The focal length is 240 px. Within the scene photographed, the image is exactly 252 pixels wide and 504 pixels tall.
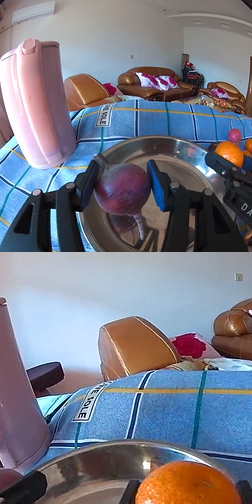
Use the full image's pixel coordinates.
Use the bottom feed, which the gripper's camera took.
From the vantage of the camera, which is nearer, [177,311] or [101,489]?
[101,489]

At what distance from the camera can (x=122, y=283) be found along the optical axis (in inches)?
89.53

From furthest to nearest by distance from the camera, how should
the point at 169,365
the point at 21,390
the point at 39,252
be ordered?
the point at 39,252
the point at 169,365
the point at 21,390

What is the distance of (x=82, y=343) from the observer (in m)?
2.357

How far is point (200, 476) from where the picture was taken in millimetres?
85

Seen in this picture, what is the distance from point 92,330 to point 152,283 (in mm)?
737

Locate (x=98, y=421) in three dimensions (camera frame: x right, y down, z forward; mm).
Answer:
(-37, 55, 313)

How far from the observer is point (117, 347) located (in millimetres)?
1246

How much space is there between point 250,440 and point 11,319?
7.920 ft

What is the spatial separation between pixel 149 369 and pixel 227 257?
2.052 metres

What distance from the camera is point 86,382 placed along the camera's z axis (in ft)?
8.059

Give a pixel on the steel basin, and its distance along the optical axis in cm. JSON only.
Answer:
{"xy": [113, 456], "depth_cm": 24.1}

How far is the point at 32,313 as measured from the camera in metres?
2.197

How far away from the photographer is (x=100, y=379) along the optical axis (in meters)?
2.471

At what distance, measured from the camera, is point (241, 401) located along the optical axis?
0.248 metres

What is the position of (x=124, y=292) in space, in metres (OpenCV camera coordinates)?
(-0.048, -0.841, 2.298)

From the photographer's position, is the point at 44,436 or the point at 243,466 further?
the point at 44,436

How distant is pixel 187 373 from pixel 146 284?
220.7 centimetres
